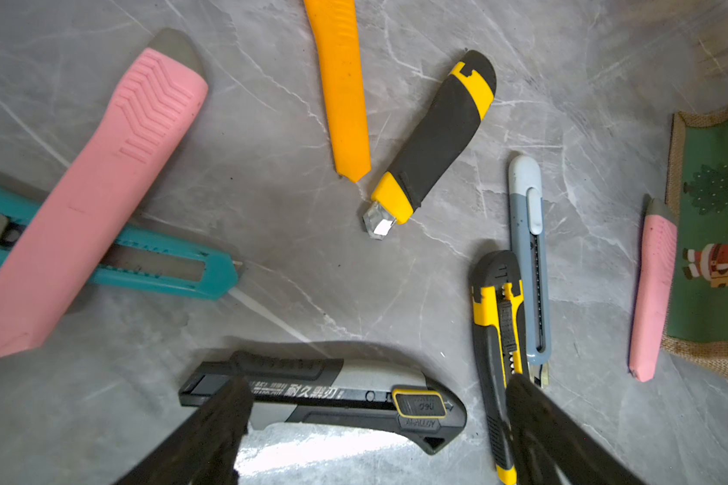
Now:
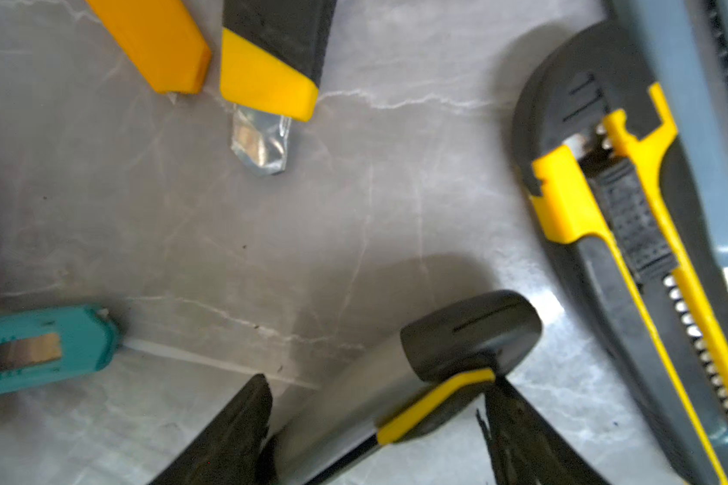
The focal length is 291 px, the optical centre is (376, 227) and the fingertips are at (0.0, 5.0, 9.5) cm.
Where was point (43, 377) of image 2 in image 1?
[176, 288]
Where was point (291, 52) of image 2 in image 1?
[411, 194]
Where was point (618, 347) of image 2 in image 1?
[490, 381]
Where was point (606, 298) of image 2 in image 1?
[491, 355]
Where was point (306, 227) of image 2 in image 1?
[375, 271]
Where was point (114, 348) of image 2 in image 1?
[226, 290]
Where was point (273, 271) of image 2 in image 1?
[348, 286]
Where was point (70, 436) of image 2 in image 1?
[128, 345]
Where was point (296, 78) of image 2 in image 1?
[408, 206]
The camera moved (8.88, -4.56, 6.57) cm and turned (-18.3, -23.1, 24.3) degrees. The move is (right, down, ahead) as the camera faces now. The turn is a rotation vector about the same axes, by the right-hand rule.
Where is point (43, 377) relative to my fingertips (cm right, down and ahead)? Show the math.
Same point in image 1: (176, 288)
Lens distortion: small
With the camera's turn undone = (176, 288) rotated by (18.3, 23.1, -24.3) degrees = (335, 234)
Shift in x = 335 - 43 = 292 px
Pixels from centre = 335 - 376 = -41 px
Depth = (focal length · move right - pixels from centre · move ahead) / shift = (291 · 8.88 - (-41) · 6.57) / 292 = (2584.08 - (-269.37)) / 292 = 2853.45 / 292 = 9.8 cm
Right of the camera ≈ -11.2 cm
Down from the camera ≈ 4.7 cm
Offset = (right, down, depth) - fingertips = (-11.2, 4.7, 9.8) - (0.0, 5.0, 9.5) = (-11.2, -0.3, 0.3) cm
Between the fingers? no
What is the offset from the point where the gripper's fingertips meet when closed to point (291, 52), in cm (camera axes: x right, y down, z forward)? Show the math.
Same point in image 1: (411, 194)
Lens distortion: small
With the camera's turn undone = (411, 194) rotated by (18.3, 23.1, -24.3) degrees = (507, 38)
Shift in x = 507 - 291 = 216 px
Pixels from centre = 507 - 376 = 131 px
Depth = (focal length · move right - pixels from centre · move ahead) / shift = (291 · 8.88 - 131 · 6.57) / 216 = (2584.08 - 860.67) / 216 = 1723.41 / 216 = 8.0 cm
Right of the camera ≈ -2.3 cm
Down from the camera ≈ -4.5 cm
Offset = (right, down, depth) - fingertips = (-2.3, -4.5, 8.0) - (0.0, 5.0, 9.5) = (-2.3, -9.5, -1.5) cm
Between the fingers? no
